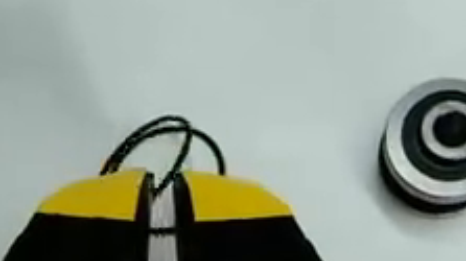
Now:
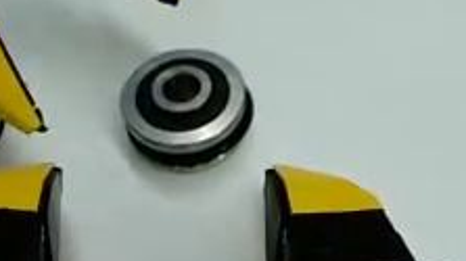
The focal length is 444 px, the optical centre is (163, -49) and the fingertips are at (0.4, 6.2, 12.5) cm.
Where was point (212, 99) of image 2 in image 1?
out of view
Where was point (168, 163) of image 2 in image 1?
[423, 210]
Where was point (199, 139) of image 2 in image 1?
[463, 192]
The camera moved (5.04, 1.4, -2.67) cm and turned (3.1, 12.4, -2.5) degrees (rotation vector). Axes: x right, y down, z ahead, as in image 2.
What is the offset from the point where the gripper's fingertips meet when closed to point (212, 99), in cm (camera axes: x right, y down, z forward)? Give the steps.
Match in image 1: out of view, so can't triangulate
Depth ≈ 13.5 cm
Right of the camera ≈ 1.5 cm
Down from the camera ≈ 4.7 cm
Offset = (right, down, depth) - fingertips = (1.5, 4.7, 13.5) - (0.4, 6.2, 12.5) = (1.1, -1.5, 1.0) cm
Between the fingers? maybe
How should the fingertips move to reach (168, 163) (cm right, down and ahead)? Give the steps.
Match in image 1: (423, 210)
Lens distortion: too large to triangulate
Depth ≈ 13.2 cm
Right of the camera ≈ 0.2 cm
Down from the camera ≈ 6.9 cm
Offset = (right, down, depth) - fingertips = (0.2, 6.9, 13.2) - (0.4, 6.2, 12.5) = (-0.2, 0.7, 0.7) cm
Between the fingers? maybe
